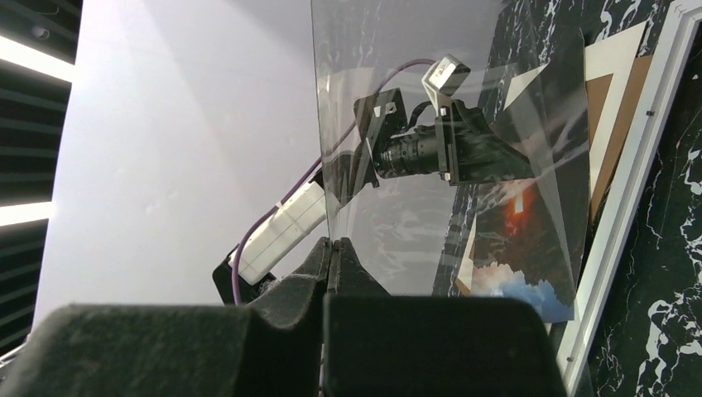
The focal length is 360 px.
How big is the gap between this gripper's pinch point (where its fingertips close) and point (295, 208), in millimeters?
358

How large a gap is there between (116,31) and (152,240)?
0.497m

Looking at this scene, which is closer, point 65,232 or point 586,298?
point 586,298

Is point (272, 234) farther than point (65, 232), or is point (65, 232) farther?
point (65, 232)

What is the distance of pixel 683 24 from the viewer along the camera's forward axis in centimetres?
31.5

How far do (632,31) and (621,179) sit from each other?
0.618 feet

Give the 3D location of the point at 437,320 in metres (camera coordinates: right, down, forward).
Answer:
(0.008, 0.011, 0.033)

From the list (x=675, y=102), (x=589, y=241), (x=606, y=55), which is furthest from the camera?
(x=606, y=55)

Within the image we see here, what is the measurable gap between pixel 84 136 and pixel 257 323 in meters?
1.036

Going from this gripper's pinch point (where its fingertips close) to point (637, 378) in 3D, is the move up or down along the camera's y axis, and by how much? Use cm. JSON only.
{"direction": "down", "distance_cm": 13.5}

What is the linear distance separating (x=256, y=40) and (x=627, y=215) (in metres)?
0.798

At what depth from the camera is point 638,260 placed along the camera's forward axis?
0.331 metres

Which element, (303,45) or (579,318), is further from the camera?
(303,45)

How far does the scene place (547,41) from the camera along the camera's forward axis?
579 mm

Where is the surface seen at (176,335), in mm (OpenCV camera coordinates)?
(-15, 12, 31)

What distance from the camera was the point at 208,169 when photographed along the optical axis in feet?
2.830

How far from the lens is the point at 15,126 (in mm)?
1230

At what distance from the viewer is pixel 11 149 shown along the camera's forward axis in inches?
48.97

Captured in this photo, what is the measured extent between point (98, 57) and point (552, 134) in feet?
3.169

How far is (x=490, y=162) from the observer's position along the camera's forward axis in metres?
0.407

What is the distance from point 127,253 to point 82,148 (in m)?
0.273

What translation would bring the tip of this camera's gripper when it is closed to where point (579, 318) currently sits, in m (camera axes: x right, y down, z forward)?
(0.235, 0.098, 0.204)

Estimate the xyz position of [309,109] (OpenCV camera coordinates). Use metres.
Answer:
(-0.101, -0.221, 0.855)

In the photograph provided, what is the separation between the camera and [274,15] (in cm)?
83.1

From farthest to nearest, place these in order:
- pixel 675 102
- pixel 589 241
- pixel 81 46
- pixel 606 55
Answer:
pixel 81 46 → pixel 606 55 → pixel 589 241 → pixel 675 102

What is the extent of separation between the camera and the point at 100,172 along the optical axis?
0.855 metres

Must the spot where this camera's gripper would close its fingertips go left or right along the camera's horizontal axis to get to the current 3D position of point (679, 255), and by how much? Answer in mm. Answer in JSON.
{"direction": "right", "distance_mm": 280}
